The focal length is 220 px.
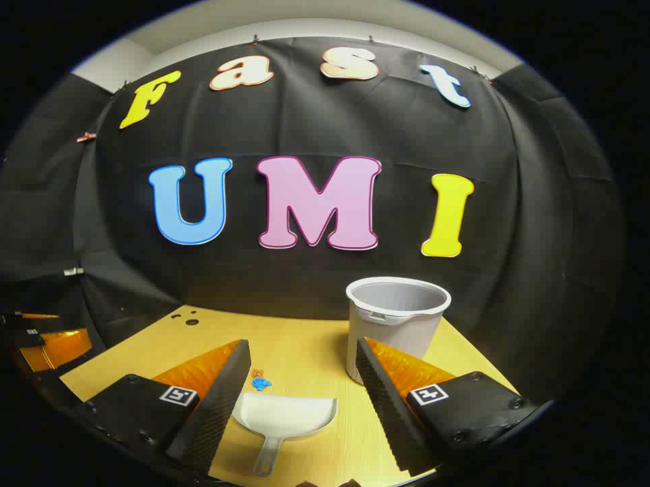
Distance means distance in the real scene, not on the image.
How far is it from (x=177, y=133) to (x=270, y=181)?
403 mm

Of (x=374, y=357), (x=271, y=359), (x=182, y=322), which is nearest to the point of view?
(x=374, y=357)

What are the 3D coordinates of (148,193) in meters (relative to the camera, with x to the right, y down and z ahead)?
(-0.603, -0.207, 0.547)

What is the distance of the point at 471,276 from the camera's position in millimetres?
660

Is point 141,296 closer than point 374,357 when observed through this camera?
No

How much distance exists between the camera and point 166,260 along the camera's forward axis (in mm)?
629

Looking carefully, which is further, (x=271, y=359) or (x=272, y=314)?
(x=272, y=314)

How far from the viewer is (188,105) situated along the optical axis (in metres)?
0.483

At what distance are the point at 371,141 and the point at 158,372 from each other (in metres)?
0.921

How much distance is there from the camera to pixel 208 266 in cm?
64.6

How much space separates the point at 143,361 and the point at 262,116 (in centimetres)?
87.2

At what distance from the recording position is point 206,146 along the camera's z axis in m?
0.531

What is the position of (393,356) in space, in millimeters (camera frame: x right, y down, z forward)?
(44, 79, 113)

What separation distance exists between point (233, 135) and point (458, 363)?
0.985 m

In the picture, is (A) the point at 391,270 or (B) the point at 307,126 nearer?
(B) the point at 307,126

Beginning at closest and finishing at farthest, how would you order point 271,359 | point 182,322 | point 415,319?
1. point 415,319
2. point 271,359
3. point 182,322

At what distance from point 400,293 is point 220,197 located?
22.69 inches

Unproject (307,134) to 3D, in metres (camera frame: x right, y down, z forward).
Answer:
(-0.041, -0.352, 0.542)

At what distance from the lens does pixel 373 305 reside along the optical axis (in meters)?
0.502

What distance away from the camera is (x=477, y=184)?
576mm

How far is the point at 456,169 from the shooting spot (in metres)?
0.570

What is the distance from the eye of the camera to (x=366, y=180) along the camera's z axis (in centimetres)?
57.8

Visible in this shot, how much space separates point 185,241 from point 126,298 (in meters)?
0.444
